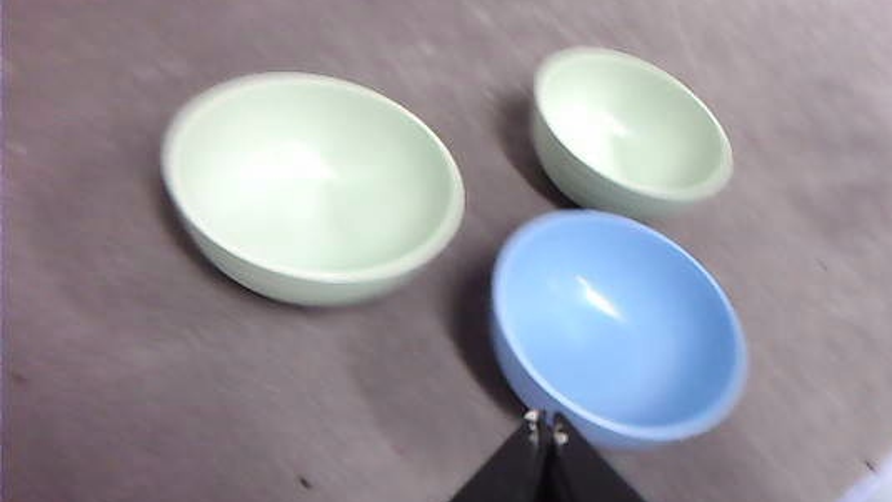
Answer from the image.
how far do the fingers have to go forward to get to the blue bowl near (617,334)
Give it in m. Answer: 0.287
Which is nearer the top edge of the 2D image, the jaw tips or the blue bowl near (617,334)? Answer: the blue bowl near (617,334)
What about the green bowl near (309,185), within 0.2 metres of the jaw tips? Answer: no
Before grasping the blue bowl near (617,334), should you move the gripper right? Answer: yes
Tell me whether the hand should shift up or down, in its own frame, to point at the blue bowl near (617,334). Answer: down
